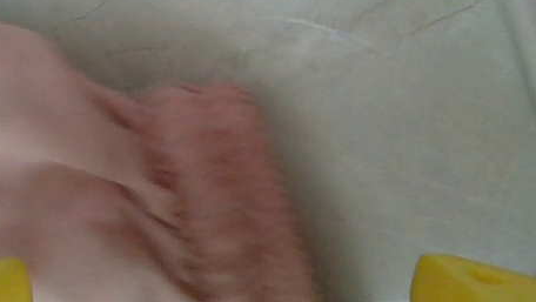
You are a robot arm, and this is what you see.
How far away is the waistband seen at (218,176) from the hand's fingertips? Approx. 0.040m.
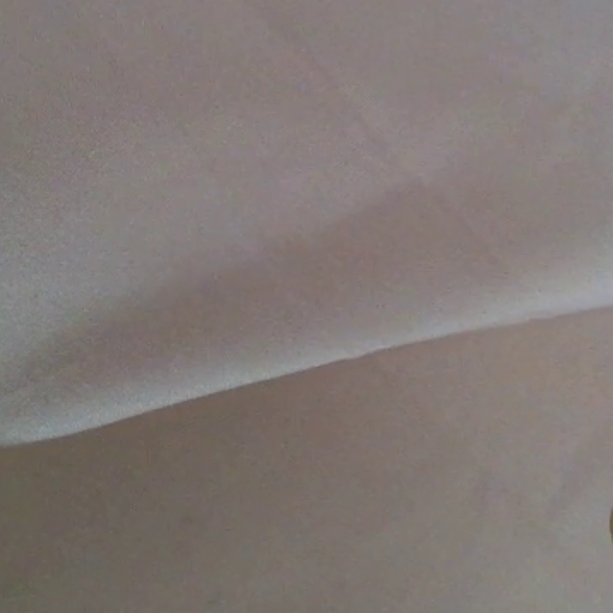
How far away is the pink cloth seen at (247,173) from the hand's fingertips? Approx. 0.051m.
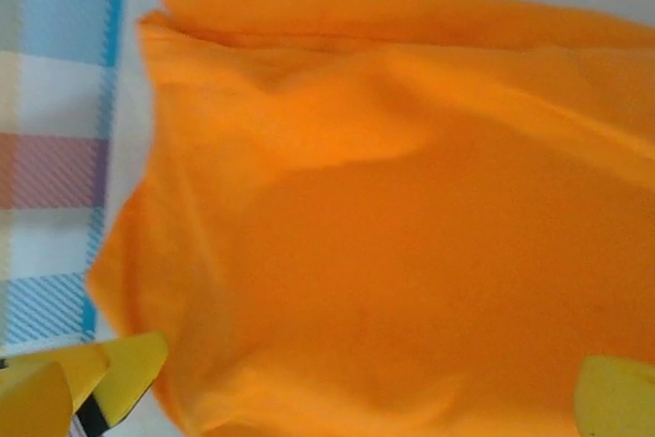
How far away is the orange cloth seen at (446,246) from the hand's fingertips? Approx. 0.124m.
